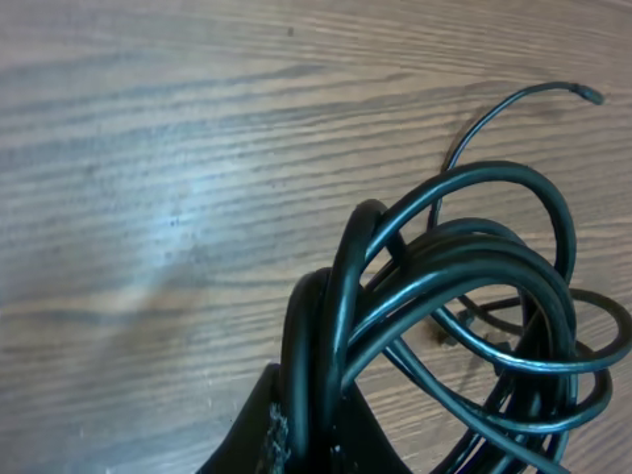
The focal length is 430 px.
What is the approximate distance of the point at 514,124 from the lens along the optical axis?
13.22 inches

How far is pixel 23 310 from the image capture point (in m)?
0.190

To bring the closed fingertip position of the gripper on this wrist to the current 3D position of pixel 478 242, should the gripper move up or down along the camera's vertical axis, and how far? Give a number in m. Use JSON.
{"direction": "up", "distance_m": 0.032}

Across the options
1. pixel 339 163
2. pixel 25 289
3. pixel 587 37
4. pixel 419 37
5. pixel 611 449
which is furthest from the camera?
pixel 587 37

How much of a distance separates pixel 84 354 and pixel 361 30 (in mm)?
248

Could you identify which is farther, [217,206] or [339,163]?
[339,163]

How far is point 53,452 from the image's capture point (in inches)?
7.53

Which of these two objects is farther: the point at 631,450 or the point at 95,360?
the point at 631,450

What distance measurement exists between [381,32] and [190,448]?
277 millimetres

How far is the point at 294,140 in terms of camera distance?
253 mm

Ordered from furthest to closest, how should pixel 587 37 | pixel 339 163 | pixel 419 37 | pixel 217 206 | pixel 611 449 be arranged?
pixel 587 37 > pixel 611 449 > pixel 419 37 > pixel 339 163 > pixel 217 206

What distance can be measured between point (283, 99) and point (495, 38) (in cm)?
19.5

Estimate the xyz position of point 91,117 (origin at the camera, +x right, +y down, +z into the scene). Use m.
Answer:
(-0.109, -0.058, 0.208)

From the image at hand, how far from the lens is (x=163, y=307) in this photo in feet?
0.708

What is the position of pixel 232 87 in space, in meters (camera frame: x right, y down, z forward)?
(-0.047, -0.084, 0.239)

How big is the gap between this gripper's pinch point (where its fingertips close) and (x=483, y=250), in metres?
0.051

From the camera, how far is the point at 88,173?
0.205m

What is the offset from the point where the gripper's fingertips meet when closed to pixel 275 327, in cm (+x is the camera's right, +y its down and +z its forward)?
(-2.2, 1.7, 14.5)

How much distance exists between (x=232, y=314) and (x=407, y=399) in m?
0.130

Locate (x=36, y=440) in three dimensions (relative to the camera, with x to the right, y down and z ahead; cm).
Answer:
(-12.5, 9.1, 18.9)

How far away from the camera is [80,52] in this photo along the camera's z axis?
0.681 feet

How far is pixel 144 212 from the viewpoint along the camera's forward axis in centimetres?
21.5

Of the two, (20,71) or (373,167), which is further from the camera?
(373,167)

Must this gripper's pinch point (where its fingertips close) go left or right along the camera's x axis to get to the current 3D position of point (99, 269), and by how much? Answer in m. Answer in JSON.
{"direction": "left", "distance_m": 0.103}

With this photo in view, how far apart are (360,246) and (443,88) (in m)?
0.258

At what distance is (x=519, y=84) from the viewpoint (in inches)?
13.47
